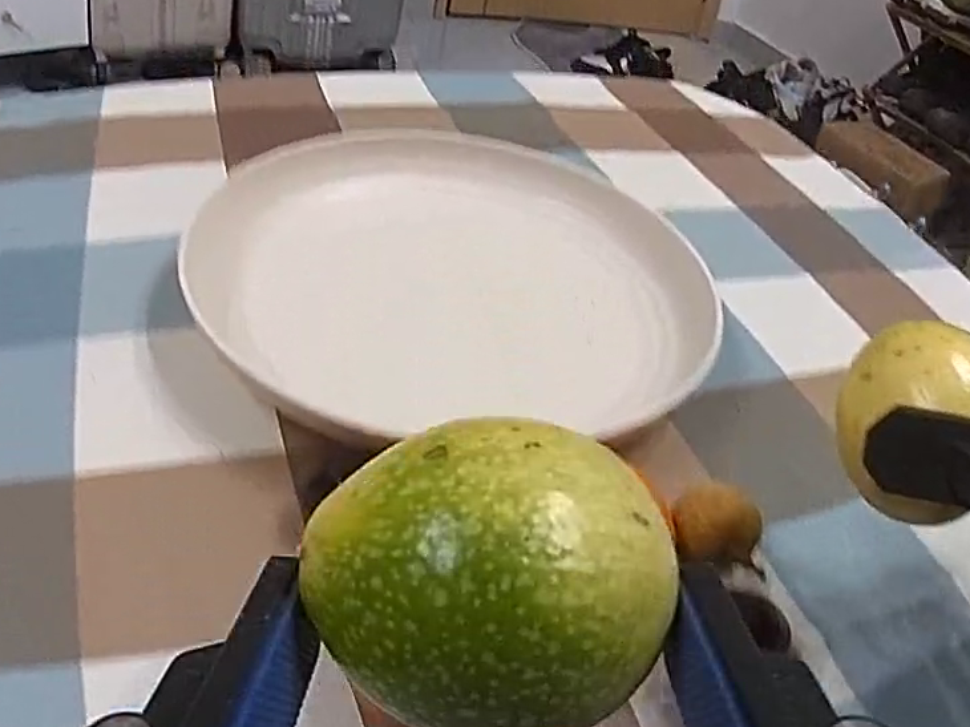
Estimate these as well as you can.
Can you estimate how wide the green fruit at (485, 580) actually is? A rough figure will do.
Roughly 5 cm
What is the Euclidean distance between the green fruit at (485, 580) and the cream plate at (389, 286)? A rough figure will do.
Roughly 26 cm
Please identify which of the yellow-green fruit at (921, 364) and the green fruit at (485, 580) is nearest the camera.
The green fruit
